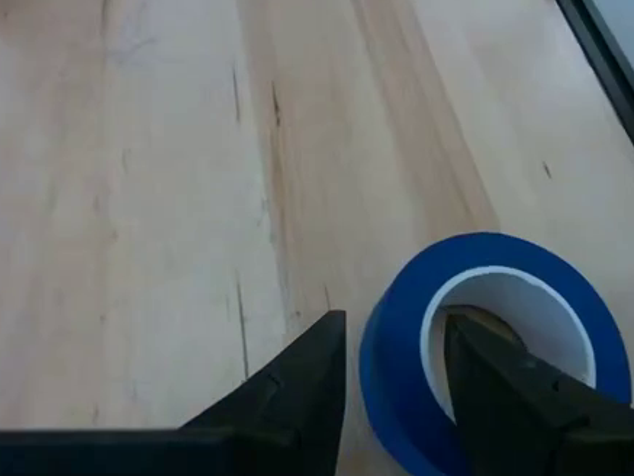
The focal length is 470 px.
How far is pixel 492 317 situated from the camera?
4.96 inches

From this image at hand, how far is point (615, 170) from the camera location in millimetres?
160

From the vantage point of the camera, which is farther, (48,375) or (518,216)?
(518,216)

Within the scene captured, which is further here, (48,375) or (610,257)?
(610,257)

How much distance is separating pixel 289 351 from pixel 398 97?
0.110 m

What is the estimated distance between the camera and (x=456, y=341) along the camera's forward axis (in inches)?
3.66

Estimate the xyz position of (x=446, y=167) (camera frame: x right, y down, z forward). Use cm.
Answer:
(4.2, -2.3, 15.2)

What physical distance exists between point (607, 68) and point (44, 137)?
0.666 feet

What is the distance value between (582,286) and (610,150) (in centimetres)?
8.0

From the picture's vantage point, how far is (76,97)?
14.7 centimetres

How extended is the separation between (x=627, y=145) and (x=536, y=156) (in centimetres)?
4.0

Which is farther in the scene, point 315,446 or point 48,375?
point 48,375

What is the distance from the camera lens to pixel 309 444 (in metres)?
0.066

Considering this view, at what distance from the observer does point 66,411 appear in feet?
0.355

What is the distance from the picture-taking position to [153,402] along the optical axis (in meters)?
0.111

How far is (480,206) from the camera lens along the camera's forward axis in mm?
146

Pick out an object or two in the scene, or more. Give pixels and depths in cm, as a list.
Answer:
- roll (523, 254): 11.4 cm

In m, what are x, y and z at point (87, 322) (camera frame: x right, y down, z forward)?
(-0.055, 0.021, 0.118)
